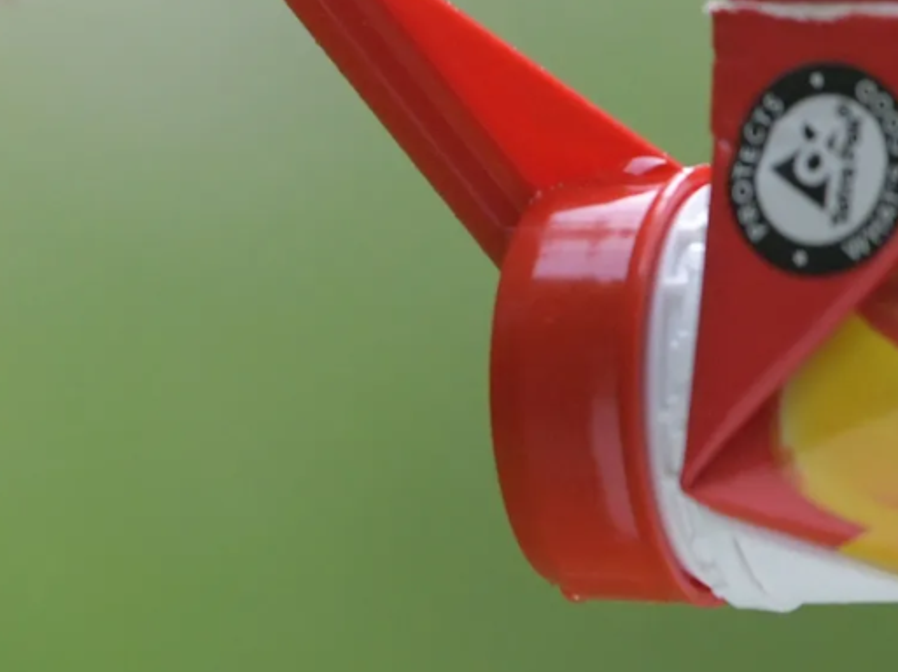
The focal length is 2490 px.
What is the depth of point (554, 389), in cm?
15.2
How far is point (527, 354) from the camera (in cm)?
15.3
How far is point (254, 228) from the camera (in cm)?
26.7
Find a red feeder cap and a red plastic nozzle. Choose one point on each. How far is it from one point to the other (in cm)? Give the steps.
Red feeder cap: pixel (590, 385), depth ~ 15.0 cm
Red plastic nozzle: pixel (522, 221), depth ~ 16.1 cm
Difference across the image ~ 1.0 cm
Depth difference = 16.1 - 15.0 = 1.1 cm
Total distance = sqrt(difference across the image**2 + depth difference**2) = sqrt(1.0**2 + 1.1**2) = 1.5 cm
